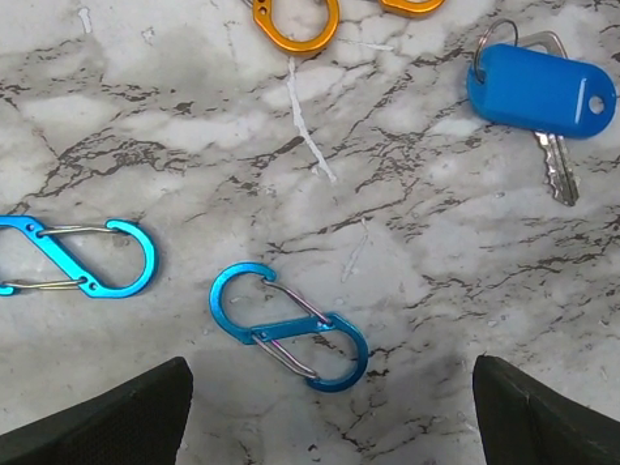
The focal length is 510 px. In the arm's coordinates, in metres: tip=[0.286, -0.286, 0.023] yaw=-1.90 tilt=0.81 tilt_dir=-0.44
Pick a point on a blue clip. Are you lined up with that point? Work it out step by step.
Blue clip: pixel (264, 336)
Where the gripper would land if lowered straight down: (330, 362)
Gap right in the image ≈ -0.019 m
Gap up in the image ≈ 0.009 m
Image right, in the arm's axes = (cos(yaw), sin(yaw)) = (cos(-1.90), sin(-1.90)) = (-0.323, -0.946)
Image up, in the arm's axes = (-sin(yaw), cos(yaw)) = (0.946, -0.323)
Move = gap right * image right + gap up * image up = -0.019 * (-0.323, -0.946) + 0.009 * (0.946, -0.323) = (0.015, 0.015) m
Target = tip + move = (0.286, -0.286) + (0.015, 0.015) = (0.301, -0.271) m
Distance to move = sqrt(0.015^2 + 0.015^2) = 0.021 m
Lined up (within 0.02 m)? 0.021 >= 0.02, so no
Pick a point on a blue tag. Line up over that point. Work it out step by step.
Blue tag: pixel (533, 89)
Where the gripper would land if lowered straight down: (330, 362)
Gap right in the image ≈ 0.061 m
Gap up in the image ≈ 0.082 m
Image right, in the arm's axes = (cos(yaw), sin(yaw)) = (cos(-1.90), sin(-1.90)) = (-0.323, -0.946)
Image up, in the arm's axes = (-sin(yaw), cos(yaw)) = (0.946, -0.323)
Move = gap right * image right + gap up * image up = 0.061 * (-0.323, -0.946) + 0.082 * (0.946, -0.323) = (0.058, -0.084) m
Target = tip + move = (0.286, -0.286) + (0.058, -0.084) = (0.344, -0.370) m
Distance to move = sqrt(0.058^2 + (-0.084)^2) = 0.102 m
Already lined up (within 0.02 m)? 0.102 >= 0.02, so no
